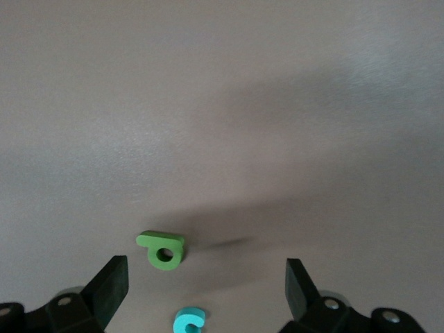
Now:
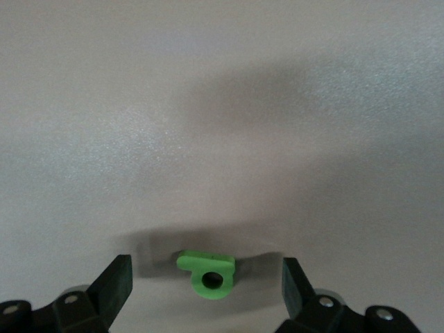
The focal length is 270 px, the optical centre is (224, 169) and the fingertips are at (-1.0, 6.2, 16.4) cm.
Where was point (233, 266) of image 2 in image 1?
[180, 243]
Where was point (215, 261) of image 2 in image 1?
[166, 239]
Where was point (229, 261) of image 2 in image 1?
[177, 239]
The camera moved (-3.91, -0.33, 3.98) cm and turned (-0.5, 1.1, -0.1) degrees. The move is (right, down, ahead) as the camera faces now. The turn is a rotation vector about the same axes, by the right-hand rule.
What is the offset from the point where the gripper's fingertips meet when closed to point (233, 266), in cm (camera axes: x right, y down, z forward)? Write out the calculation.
In image 1: (180, 243)
Lens distortion: small
Corrected for the turn = (180, 243) rotated by (0.5, -1.1, 0.1) degrees = (175, 241)
Disparity in x = 175 - 233 = -58 px
Pixels from centre = 175 - 224 = -49 px
Depth = (focal length * move right - pixels from centre * move ahead) / disparity = (270 * (-3.91) - (-49) * 3.98) / (-58) = (-1055.7 - (-195.02)) / (-58) = -860.68 / (-58) = 14.8 cm
Right of the camera = (x - centre x) * depth / focal length = (233 - 224) * 14.8 / 270 = 0.5 cm
Down from the camera = (y - centre y) * depth / focal length = (266 - 169) * 14.8 / 270 = 5.3 cm
Offset = (right, down, depth) - fingertips = (0.5, 5.3, 14.8) - (-1.0, 6.2, 16.4) = (1.5, -0.9, -1.6) cm
Between the fingers? yes
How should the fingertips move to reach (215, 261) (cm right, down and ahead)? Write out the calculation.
In image 1: (166, 239)
Lens distortion: small
Corrected for the turn = (166, 239) rotated by (0.5, -1.1, 0.1) degrees = (161, 237)
Disparity in x = 161 - 215 = -54 px
Pixels from centre = 161 - 224 = -63 px
Depth = (focal length * move right - pixels from centre * move ahead) / disparity = (270 * (-3.91) - (-63) * 3.98) / (-54) = (-1055.7 - (-250.74)) / (-54) = -804.96 / (-54) = 14.9 cm
Right of the camera = (x - centre x) * depth / focal length = (215 - 224) * 14.9 / 270 = -0.5 cm
Down from the camera = (y - centre y) * depth / focal length = (261 - 169) * 14.9 / 270 = 5.1 cm
Offset = (right, down, depth) - fingertips = (-0.5, 5.1, 14.9) - (-1.0, 6.2, 16.4) = (0.5, -1.1, -1.5) cm
Between the fingers? maybe
